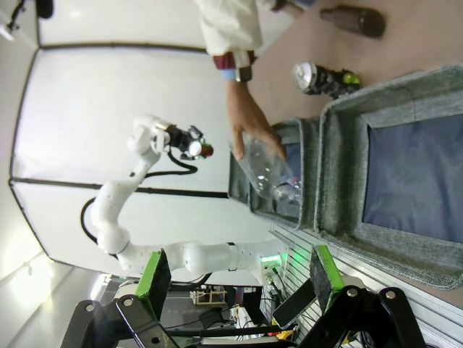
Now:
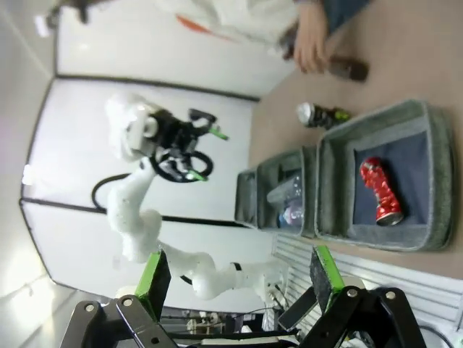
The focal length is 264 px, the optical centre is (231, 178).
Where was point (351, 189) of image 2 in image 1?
[363, 177]
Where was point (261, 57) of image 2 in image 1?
[259, 14]
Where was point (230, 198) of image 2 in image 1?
[227, 167]
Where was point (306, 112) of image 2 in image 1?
[306, 76]
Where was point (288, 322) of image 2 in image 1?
[285, 318]
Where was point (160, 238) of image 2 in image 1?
[154, 212]
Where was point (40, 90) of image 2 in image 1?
[25, 64]
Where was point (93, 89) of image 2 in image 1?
[79, 57]
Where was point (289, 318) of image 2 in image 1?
[285, 315]
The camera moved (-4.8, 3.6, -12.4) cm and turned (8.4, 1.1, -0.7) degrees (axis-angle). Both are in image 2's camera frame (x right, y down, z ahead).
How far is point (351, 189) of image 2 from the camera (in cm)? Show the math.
Same point in image 1: (363, 177)
Lens distortion: too large to triangulate
Estimated depth ≈ 53.0 cm
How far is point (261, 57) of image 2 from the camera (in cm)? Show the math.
Same point in image 1: (259, 14)
Lens distortion: too large to triangulate
Estimated depth ≈ 161.2 cm
